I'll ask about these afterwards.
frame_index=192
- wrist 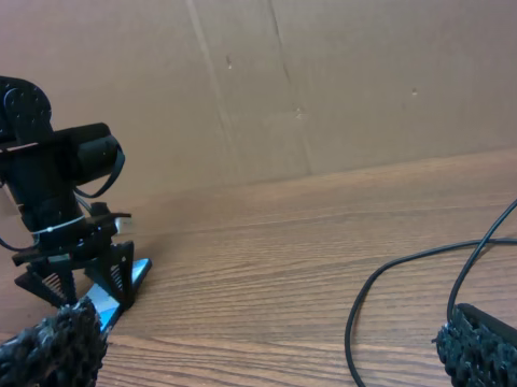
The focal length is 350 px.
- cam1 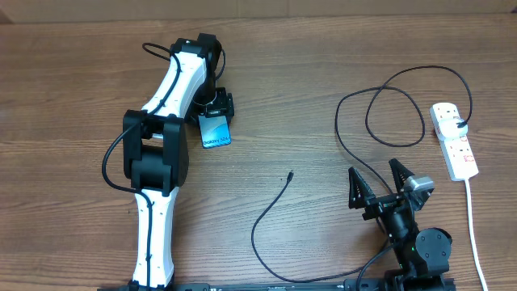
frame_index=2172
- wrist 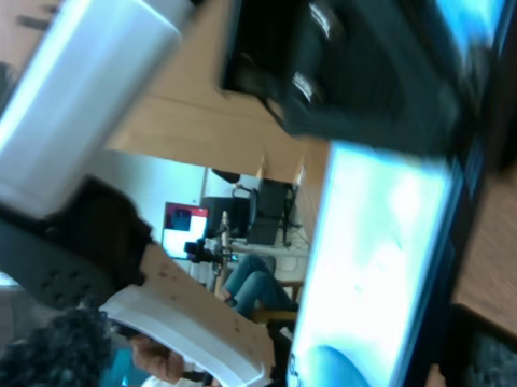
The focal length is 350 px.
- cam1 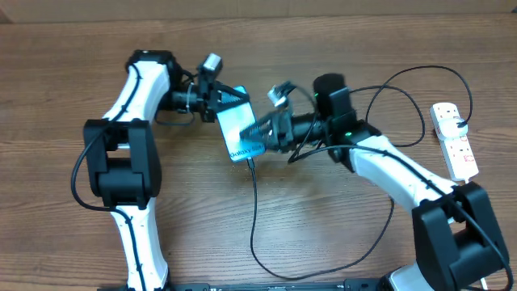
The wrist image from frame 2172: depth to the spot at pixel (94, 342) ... 8.9 cm
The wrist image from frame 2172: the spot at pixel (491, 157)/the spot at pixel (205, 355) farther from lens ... the spot at pixel (205, 355)
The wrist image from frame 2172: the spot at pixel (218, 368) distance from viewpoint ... 35.6 cm
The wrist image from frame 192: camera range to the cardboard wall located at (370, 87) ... 55.9 cm
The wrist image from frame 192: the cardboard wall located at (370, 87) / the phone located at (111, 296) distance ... 48.4 cm
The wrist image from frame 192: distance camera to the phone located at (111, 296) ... 42.9 cm
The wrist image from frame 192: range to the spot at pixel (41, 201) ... 38.6 cm
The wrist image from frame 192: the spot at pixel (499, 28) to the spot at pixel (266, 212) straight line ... 43.3 cm
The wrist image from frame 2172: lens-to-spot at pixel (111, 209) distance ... 31.3 cm
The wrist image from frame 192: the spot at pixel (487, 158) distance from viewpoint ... 51.9 cm
